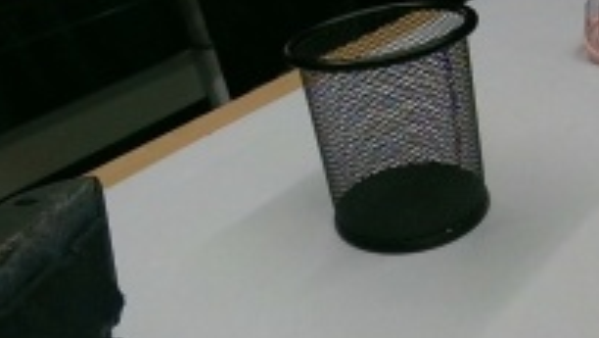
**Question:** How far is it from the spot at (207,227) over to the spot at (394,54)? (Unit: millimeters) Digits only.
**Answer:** 172

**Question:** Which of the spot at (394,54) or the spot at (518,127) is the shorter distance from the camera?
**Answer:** spot at (394,54)

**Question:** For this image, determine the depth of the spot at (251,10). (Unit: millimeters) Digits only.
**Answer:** 2589

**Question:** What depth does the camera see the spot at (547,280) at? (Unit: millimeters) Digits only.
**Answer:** 264

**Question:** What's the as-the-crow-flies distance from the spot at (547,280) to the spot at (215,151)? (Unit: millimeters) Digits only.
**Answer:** 287

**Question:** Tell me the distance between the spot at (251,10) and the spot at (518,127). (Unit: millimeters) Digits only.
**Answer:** 2285

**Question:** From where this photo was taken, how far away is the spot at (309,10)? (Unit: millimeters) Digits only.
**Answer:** 2735

